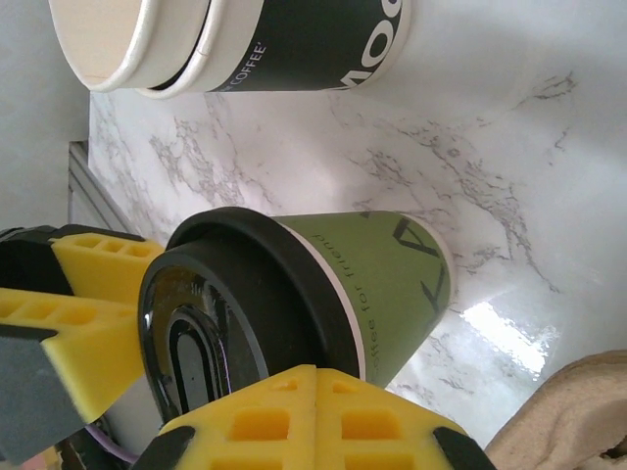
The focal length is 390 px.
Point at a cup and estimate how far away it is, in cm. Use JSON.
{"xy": [251, 296], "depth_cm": 9.4}
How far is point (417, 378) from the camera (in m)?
0.208
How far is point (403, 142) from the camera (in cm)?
19.0
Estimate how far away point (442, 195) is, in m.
0.180
